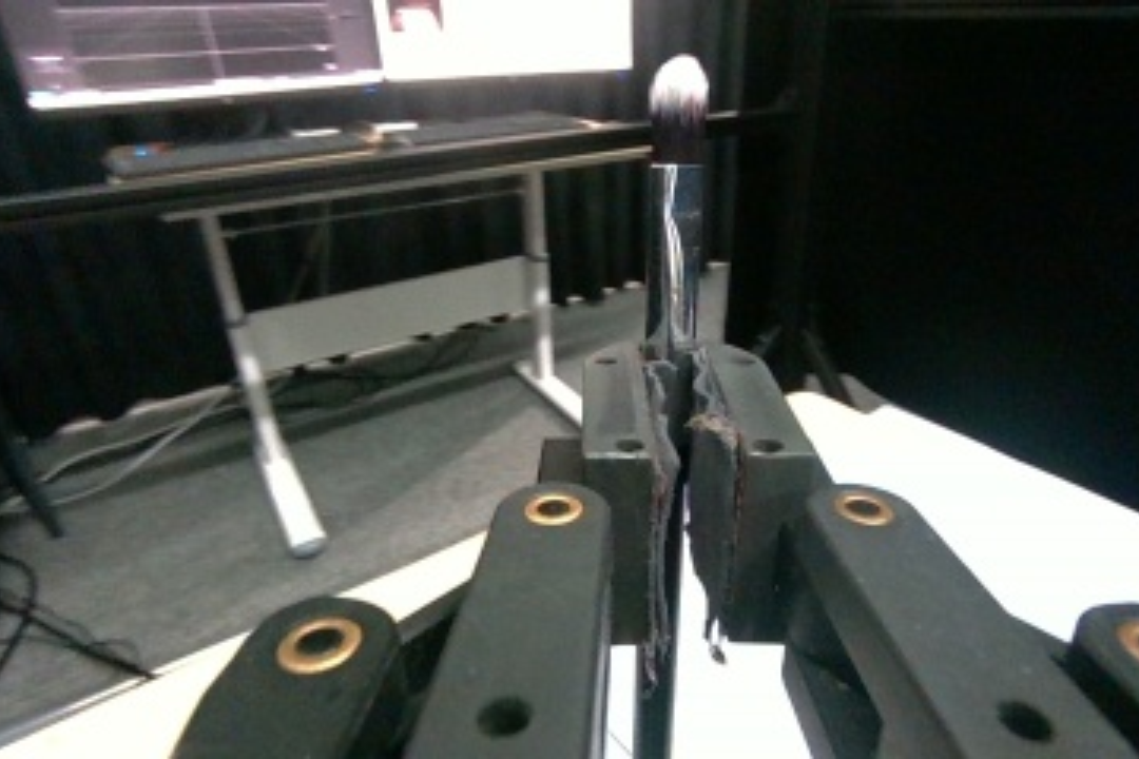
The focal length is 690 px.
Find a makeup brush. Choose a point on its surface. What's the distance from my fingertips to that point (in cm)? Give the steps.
Where the fingertips would meet: pixel (662, 425), depth: about 11.4 cm
Makeup brush: pixel (681, 80), depth: about 9.7 cm
Forward = object depth - fingertip depth = 9.7 - 11.4 = -1.7 cm
Right of the fingertips: about 0.1 cm
Down from the fingertips: about -5.0 cm
Straight-line distance = sqrt(forward^2 + right^2 + down^2) = sqrt((-1.7)^2 + 0.1^2 + (-5.0)^2) = 5.3 cm
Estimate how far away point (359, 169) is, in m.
0.993
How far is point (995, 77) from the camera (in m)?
1.166
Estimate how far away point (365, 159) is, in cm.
99.6
